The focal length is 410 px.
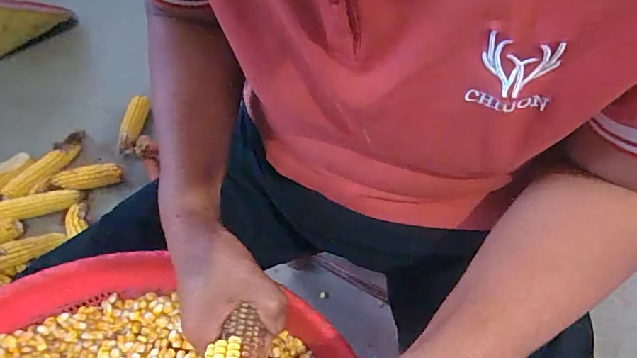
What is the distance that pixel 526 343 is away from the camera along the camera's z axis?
0.238 meters

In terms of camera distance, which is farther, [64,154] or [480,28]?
[64,154]

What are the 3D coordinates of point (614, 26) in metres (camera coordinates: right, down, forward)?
(0.117, -0.060, 0.160)

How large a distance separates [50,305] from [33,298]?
0.63 inches

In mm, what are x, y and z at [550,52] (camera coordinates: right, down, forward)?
(104, -56, 181)

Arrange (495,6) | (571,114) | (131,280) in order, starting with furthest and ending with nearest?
(131,280) → (571,114) → (495,6)

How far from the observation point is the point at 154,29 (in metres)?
0.370

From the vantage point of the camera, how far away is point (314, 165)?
348 millimetres

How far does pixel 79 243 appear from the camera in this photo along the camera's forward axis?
465mm

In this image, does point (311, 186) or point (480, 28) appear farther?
point (311, 186)

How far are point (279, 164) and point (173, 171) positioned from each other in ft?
0.310

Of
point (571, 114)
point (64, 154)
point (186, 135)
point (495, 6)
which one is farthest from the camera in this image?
point (64, 154)

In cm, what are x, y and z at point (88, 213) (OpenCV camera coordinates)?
(-50.2, 7.5, 89.9)

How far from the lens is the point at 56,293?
1.234ft

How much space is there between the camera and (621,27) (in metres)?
0.159

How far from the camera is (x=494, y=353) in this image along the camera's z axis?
23.4cm

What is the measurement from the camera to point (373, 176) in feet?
1.066

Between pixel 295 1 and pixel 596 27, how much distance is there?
0.483 ft

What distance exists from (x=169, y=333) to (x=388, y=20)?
33.0cm

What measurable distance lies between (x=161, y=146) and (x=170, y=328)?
6.62 inches

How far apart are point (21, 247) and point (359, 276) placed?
0.654m

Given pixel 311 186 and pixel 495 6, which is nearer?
pixel 495 6

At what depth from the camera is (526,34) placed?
17.9 centimetres
